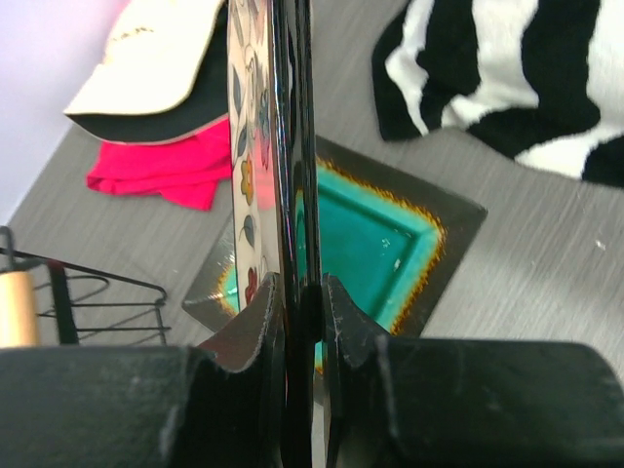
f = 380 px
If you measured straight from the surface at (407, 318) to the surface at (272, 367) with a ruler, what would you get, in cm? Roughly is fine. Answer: 25
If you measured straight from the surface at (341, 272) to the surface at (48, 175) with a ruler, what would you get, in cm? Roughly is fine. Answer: 42
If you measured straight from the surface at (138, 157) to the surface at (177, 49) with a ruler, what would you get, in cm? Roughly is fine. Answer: 13
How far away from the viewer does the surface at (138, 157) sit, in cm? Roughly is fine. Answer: 44
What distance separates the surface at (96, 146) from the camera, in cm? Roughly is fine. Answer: 49
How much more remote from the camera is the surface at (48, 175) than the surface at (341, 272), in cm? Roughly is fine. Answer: 16
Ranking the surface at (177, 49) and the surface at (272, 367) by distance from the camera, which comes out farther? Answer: surface at (177, 49)
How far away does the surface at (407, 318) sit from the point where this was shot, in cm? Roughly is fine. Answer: 31
